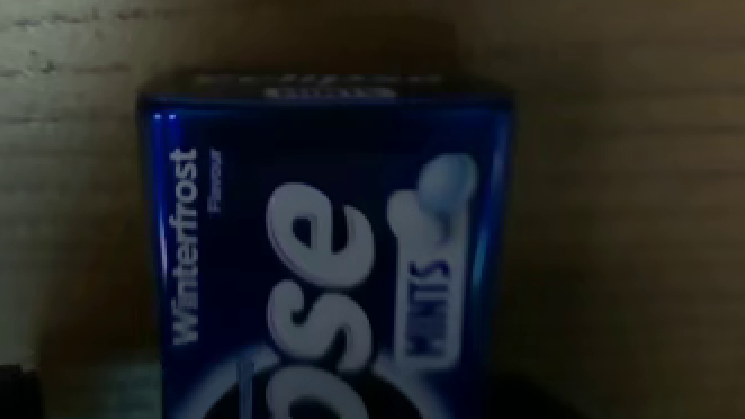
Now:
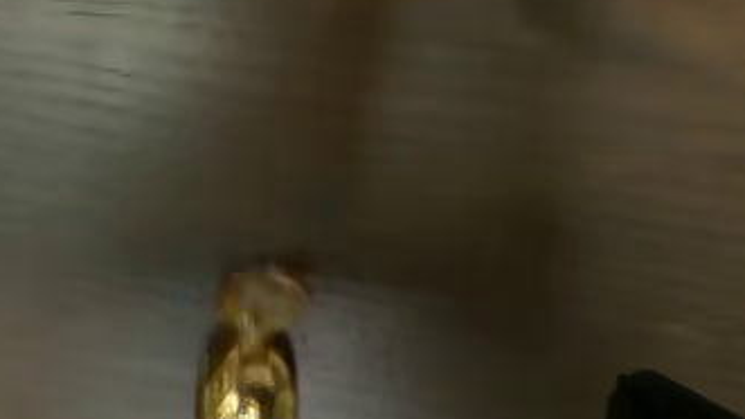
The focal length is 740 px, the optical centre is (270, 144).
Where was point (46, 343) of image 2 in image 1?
out of view
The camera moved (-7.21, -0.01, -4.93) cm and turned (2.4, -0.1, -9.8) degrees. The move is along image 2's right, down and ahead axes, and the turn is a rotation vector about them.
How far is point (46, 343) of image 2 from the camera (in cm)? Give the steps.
Same point in image 1: out of view, so can't triangulate
Depth by eye ≈ 15.7 cm
